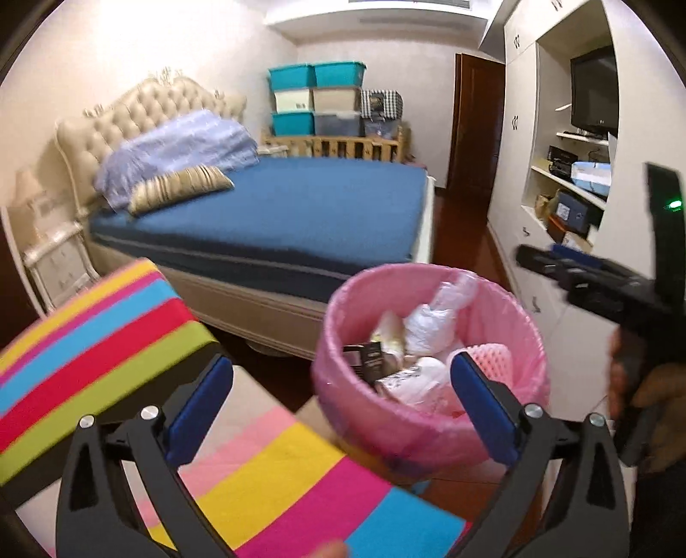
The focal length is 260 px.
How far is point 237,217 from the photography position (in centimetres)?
86.3

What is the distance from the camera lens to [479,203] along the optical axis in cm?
323.2

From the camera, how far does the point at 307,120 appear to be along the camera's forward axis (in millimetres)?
2782

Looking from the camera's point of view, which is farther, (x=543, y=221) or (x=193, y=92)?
(x=193, y=92)

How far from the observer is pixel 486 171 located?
2.990 m

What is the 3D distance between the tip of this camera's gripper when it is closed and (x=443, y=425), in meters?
0.086

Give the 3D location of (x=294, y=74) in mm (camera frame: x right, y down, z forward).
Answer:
(-584, -2524, 2454)

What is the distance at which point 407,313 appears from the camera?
34.5 centimetres

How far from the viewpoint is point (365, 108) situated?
2.500 meters

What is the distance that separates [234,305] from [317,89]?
9.523 ft

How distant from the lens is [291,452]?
157 mm

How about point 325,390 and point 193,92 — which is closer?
point 325,390

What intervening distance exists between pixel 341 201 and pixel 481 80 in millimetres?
3175

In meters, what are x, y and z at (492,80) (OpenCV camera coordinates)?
(1.938, -2.595, 2.248)

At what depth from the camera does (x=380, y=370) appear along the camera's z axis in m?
0.256

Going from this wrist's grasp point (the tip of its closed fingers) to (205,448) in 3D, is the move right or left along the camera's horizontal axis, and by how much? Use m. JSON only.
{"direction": "left", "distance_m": 0.102}

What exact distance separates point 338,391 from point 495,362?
16.6cm

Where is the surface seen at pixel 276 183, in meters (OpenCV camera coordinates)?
(-0.344, -0.508, 1.275)

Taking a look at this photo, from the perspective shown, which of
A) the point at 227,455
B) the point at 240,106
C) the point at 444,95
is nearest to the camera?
the point at 227,455

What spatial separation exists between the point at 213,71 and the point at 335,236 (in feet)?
8.641

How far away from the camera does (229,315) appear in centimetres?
90.6

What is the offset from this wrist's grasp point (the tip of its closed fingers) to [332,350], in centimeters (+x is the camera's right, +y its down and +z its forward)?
(-0.7, 2.0, 7.4)

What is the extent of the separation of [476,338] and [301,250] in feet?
1.633

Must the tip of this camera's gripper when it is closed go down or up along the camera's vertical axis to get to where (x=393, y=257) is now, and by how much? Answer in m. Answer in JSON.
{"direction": "up", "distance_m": 0.095}

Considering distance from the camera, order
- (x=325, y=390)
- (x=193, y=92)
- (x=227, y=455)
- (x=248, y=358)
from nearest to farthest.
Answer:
(x=227, y=455) < (x=325, y=390) < (x=248, y=358) < (x=193, y=92)

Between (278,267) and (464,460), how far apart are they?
0.673 meters
